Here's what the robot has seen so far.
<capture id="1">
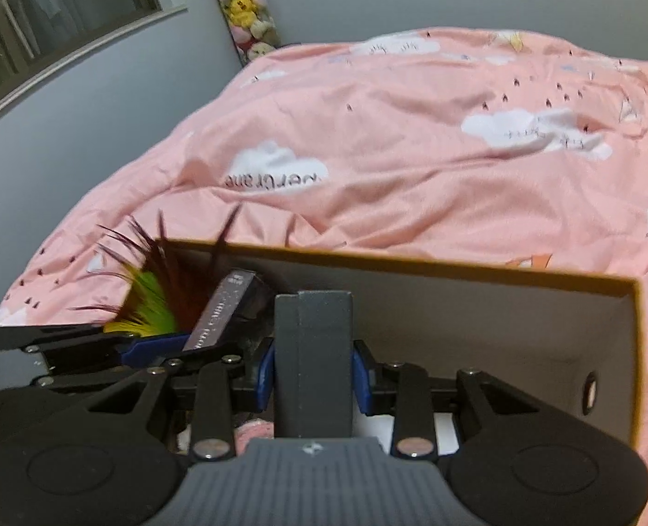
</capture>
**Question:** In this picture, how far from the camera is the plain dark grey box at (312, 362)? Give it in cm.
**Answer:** 12.3 centimetres.

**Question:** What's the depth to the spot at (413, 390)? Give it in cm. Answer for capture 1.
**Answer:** 8.2 centimetres.

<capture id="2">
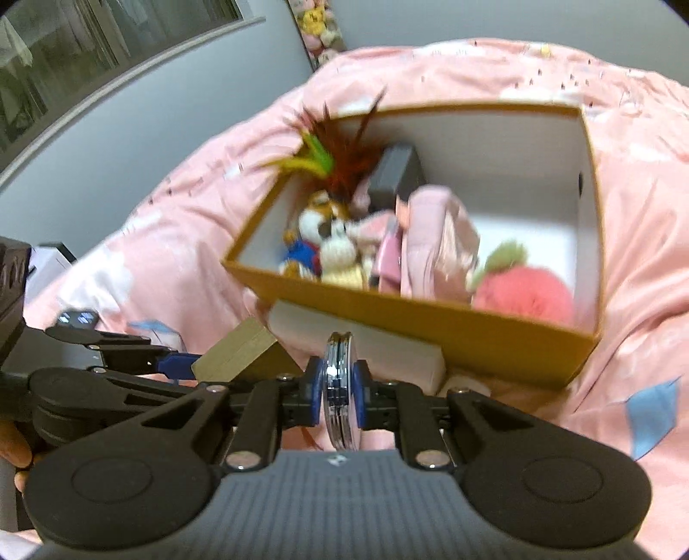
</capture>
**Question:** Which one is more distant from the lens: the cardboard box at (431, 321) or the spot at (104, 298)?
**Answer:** The spot at (104, 298).

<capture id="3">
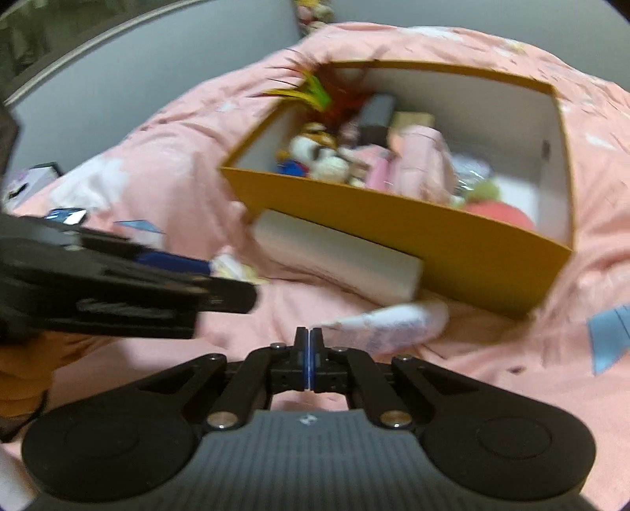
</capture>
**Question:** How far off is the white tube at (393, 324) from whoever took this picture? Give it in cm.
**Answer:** 20.2 centimetres.

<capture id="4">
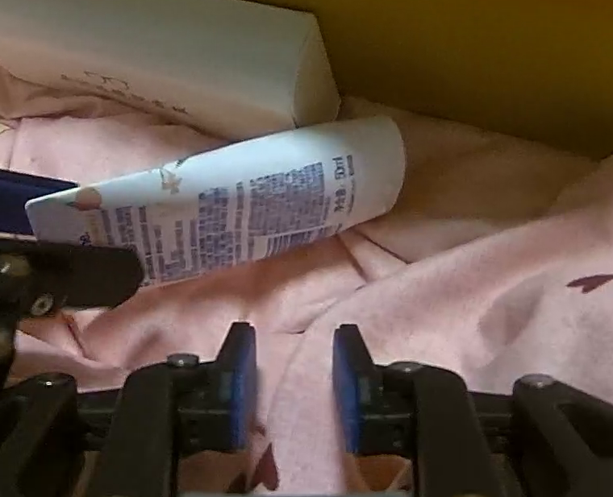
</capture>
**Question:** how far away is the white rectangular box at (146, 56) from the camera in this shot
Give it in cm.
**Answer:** 18.9 centimetres.

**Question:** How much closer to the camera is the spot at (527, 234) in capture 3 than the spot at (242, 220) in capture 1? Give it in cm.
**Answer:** 24.7 centimetres.

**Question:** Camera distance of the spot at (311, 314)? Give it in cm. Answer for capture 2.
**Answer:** 27.5 centimetres.

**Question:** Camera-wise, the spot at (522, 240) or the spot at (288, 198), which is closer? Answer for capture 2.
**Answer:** The spot at (522, 240).

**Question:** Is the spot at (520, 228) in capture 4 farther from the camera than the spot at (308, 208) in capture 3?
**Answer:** No.

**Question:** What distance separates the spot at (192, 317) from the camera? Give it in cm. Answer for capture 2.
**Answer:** 30.3 centimetres.

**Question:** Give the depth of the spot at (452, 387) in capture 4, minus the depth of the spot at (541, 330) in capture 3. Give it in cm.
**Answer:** -6.8 centimetres.

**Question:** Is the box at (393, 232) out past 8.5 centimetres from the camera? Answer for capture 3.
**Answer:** Yes.

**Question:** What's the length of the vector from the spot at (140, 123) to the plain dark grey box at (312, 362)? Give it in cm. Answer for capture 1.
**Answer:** 166.4 centimetres.

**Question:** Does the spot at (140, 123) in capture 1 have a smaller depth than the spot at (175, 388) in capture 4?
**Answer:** No.

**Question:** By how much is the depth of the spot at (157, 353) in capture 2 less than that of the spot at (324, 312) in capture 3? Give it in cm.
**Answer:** 7.5 centimetres.

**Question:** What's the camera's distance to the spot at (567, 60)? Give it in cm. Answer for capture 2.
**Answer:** 61.3 centimetres.

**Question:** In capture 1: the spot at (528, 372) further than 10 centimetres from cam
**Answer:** Yes.

